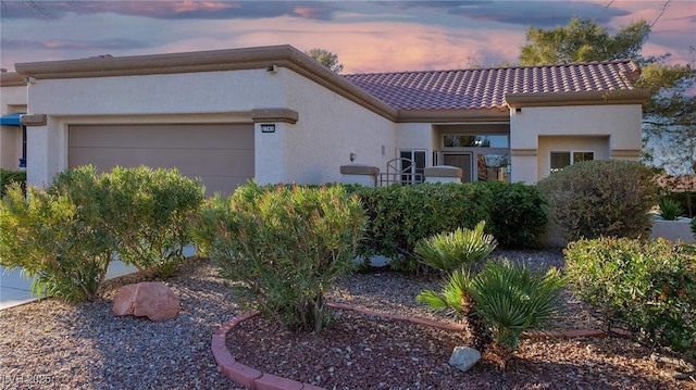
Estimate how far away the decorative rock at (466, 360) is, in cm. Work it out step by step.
Edge pixels: (453, 350), (478, 361)
Actual size ≈ 22.6 cm
Apparent size = √((478 − 453)² + (361 − 350)²) = 27 px
Focal length ≈ 490 px
Depth = focal length × actual size ÷ apparent size = 490 × 22.6 ÷ 27 = 410.1 cm
